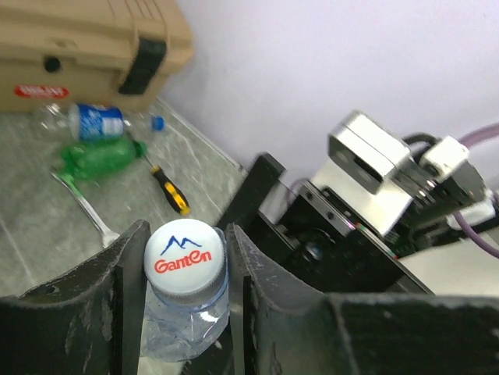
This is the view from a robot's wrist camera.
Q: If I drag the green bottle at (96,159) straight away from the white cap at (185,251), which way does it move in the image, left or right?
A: left
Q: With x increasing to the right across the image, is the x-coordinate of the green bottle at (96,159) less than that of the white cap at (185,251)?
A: yes
